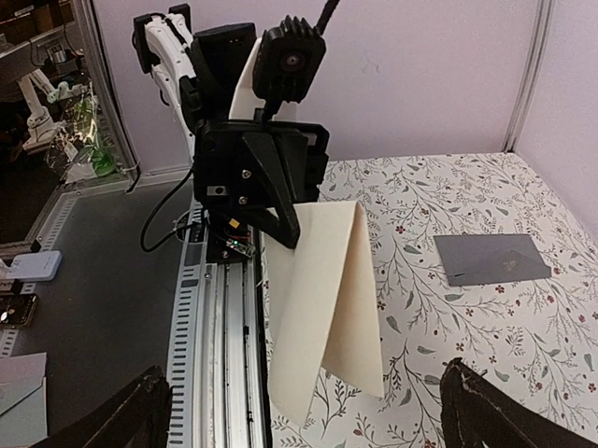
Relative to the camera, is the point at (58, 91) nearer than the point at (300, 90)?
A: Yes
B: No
B
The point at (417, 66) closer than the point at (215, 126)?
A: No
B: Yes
A
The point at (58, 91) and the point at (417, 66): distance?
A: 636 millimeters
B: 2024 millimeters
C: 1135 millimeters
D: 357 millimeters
C
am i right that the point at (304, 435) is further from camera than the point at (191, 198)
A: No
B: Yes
A
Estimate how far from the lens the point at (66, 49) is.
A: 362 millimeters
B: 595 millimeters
B
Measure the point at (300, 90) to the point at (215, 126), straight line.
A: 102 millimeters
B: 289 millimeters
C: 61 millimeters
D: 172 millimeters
C
